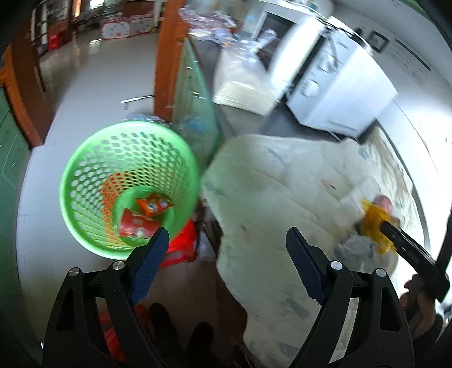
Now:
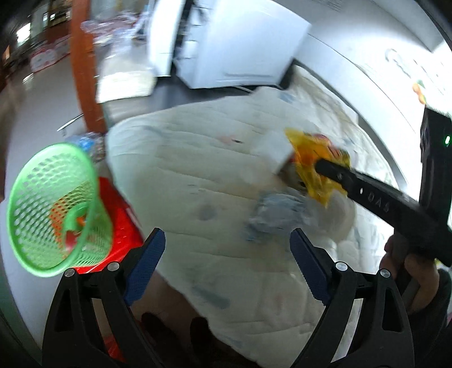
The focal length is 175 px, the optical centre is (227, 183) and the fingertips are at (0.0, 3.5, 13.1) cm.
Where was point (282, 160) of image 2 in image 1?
[360, 215]
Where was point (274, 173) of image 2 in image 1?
[354, 223]
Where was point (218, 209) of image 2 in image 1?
[318, 241]
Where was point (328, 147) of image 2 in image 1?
[390, 215]
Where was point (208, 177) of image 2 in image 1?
[314, 212]
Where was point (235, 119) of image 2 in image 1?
[331, 166]
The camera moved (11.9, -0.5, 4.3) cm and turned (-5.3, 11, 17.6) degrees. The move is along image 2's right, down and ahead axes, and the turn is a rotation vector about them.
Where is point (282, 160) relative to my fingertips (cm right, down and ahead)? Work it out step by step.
Same point in image 1: (360, 215)
Lens distortion: too large to triangulate
Depth ≈ 26.7 cm
Right of the camera ≈ 8.7 cm
Down from the camera ≈ -3.6 cm
Offset = (right, down, depth) - fingertips = (8.7, -3.6, 26.7) - (0.0, 3.5, 13.1) = (8.7, -7.1, 13.6) cm
If I closed now, would that point be between the fingertips? no
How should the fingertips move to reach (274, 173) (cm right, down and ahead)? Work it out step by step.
Same point in image 1: (354, 223)
Lens distortion: too large to triangulate
Depth ≈ 27.4 cm
Right of the camera ≈ 7.5 cm
Down from the camera ≈ -1.5 cm
Offset = (right, down, depth) - fingertips = (7.5, -1.5, 27.4) - (0.0, 3.5, 13.1) = (7.5, -5.0, 14.3) cm
If I closed now, would that point be between the fingertips? no
